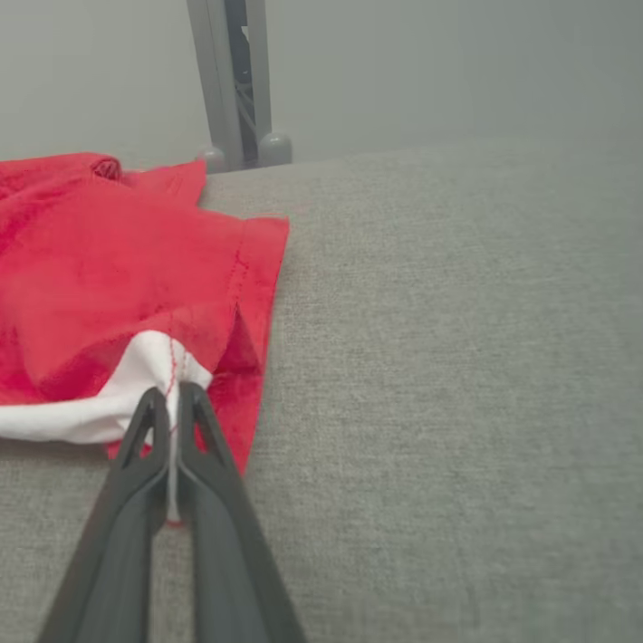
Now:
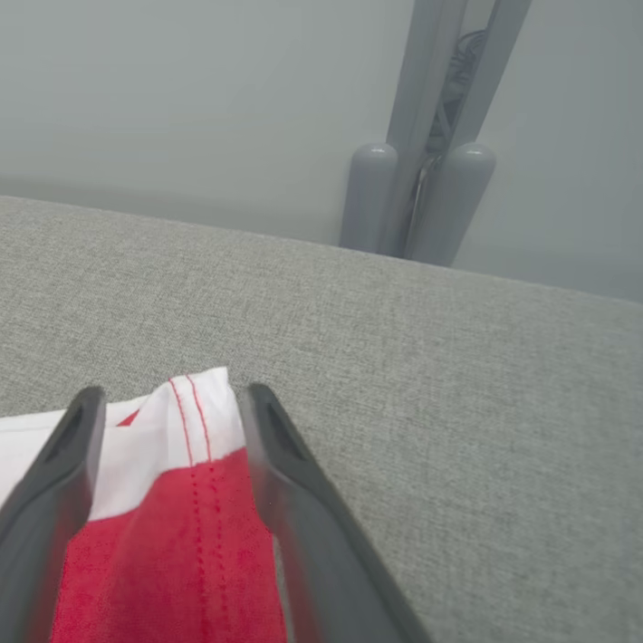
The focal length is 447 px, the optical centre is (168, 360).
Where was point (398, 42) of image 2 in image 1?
[188, 70]
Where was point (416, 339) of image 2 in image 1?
[207, 181]
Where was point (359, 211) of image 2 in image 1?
hidden
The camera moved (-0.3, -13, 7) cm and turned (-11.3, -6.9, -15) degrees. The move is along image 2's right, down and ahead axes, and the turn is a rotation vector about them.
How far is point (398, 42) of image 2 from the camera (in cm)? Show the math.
Match in image 1: (188, 70)
Lens distortion: too large to triangulate
Depth by eye ≈ 29.7 cm
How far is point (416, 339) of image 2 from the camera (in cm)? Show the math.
Match in image 1: (207, 181)
Lens distortion: small
Without the rotation = (207, 181) rotated by (11.3, 6.9, 15) degrees = (333, 90)
Disparity in y = 90 - 339 = -249 px
Pixels from centre = 90 - 360 = -270 px
Depth = (focal length · move down - pixels from centre · move ahead) / disparity = (447 · (-13) - (-270) · 7) / (-249) = (-5811 - (-1890)) / (-249) = -3921 / (-249) = 15.7 cm
